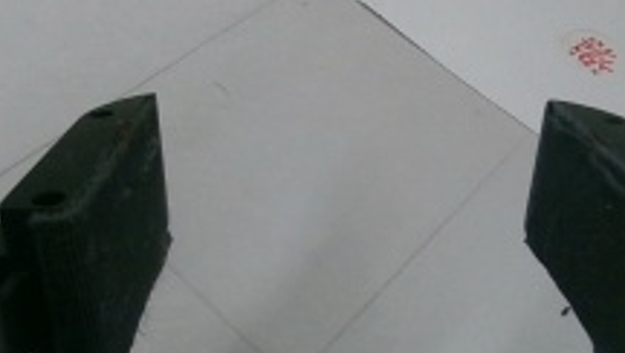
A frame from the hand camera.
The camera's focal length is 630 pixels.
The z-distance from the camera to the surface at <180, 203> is 16.4 cm.
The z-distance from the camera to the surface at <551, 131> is 10.3 cm.
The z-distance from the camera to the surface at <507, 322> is 15.5 cm.
